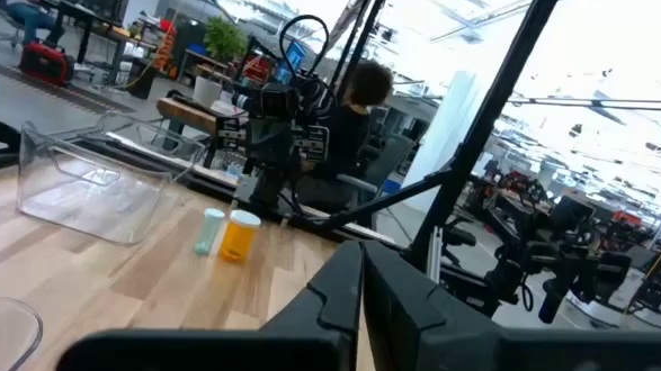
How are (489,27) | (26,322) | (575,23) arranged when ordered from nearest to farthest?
1. (26,322)
2. (575,23)
3. (489,27)

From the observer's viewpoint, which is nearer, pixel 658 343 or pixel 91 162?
pixel 658 343

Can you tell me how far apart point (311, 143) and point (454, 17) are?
5014 millimetres

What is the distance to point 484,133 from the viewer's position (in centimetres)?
75.0

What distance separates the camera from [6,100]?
3.320 meters

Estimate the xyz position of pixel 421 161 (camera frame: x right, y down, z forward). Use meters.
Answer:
(1.120, -0.295, 4.485)

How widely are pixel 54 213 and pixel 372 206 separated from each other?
541mm

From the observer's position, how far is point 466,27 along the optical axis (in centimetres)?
484.2

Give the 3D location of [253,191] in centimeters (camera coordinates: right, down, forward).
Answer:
(-16.0, 1.3, 76.3)

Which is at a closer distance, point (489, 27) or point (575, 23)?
point (575, 23)

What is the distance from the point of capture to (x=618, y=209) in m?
4.387

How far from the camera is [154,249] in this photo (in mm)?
483

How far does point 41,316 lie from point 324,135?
1.425 ft

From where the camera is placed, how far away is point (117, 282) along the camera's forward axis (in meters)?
0.392

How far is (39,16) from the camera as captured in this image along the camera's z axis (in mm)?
4576

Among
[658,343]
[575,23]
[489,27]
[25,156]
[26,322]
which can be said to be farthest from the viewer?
[489,27]

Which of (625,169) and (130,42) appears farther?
(130,42)

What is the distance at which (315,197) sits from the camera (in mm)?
787

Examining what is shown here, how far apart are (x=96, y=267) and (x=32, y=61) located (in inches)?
214.02

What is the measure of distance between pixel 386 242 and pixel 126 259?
1.834 feet

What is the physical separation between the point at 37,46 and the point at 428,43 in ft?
16.066

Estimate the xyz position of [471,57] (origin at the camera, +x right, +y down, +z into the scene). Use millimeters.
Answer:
(1907, -1730, 4947)

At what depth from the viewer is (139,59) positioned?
4.910 meters
